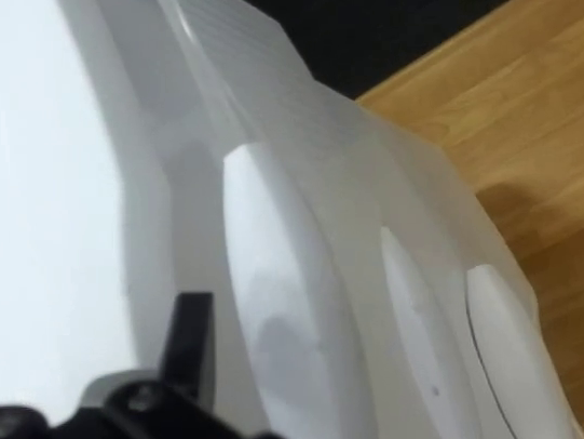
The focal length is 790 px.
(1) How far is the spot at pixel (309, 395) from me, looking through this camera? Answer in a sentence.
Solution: The photo places the spot at pixel (309, 395) at a depth of 6.3 inches.
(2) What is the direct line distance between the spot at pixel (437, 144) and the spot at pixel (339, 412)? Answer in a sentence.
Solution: In the real scene, the spot at pixel (437, 144) and the spot at pixel (339, 412) are separated by 13.6 inches, point to point.
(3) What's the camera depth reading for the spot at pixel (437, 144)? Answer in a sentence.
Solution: The spot at pixel (437, 144) lies at roughly 19.0 inches from the camera.
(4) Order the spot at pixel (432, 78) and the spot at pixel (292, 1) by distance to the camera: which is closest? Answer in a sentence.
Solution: Out of the spot at pixel (432, 78) and the spot at pixel (292, 1), closest to the camera is the spot at pixel (432, 78).
